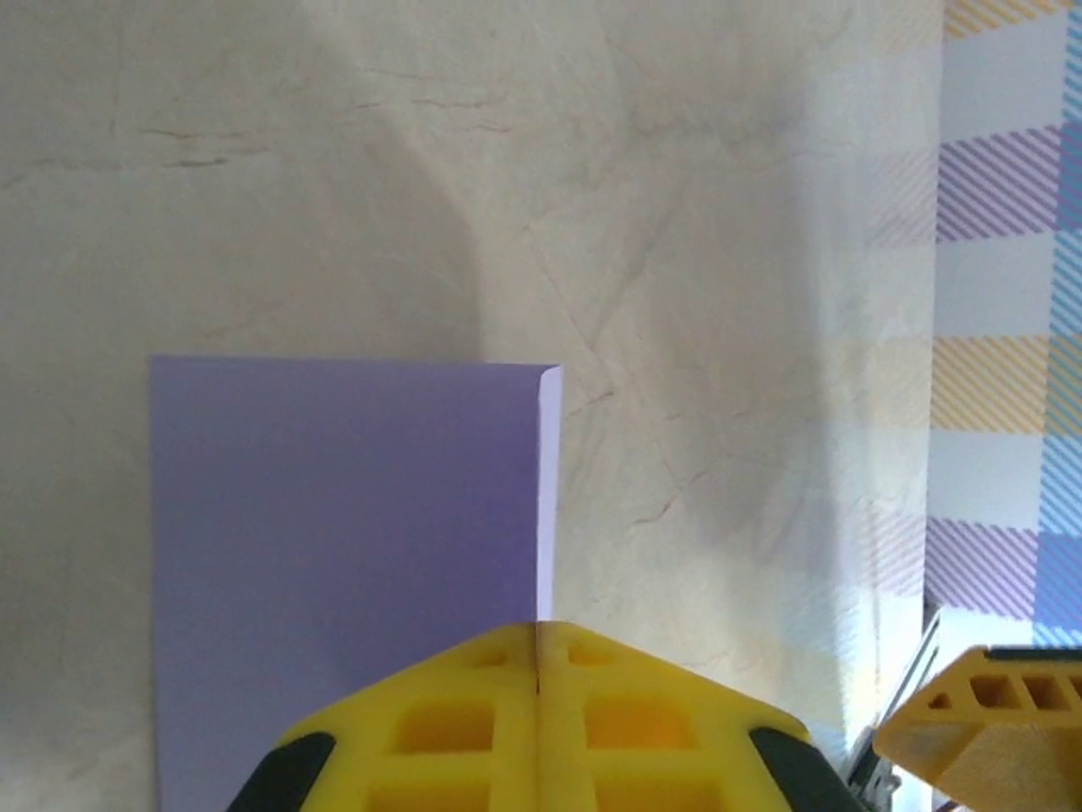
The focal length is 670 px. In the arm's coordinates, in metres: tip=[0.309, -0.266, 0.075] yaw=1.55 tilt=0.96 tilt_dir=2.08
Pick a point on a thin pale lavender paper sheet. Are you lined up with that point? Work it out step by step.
Thin pale lavender paper sheet: pixel (273, 474)
Going straight down, the gripper lands at: (332, 593)
Gap right in the image ≈ -0.011 m
Gap up in the image ≈ 0.024 m
Image right, in the arm's axes = (cos(yaw), sin(yaw)) = (cos(1.55), sin(1.55)) = (0.021, 1.000)
Image up, in the arm's axes = (-sin(yaw), cos(yaw)) = (-1.000, 0.021)
Move = gap right × image right + gap up × image up = -0.011 × (0.021, 1.000) + 0.024 × (-1.000, 0.021) = (-0.024, -0.010) m
Target = tip + move = (0.309, -0.266) + (-0.024, -0.010) = (0.285, -0.276) m
Length of the move = √((-0.024)² + (-0.010)²) = 0.026 m
Lined up (within 0.02 m)? 0.026 ≥ 0.02, so no
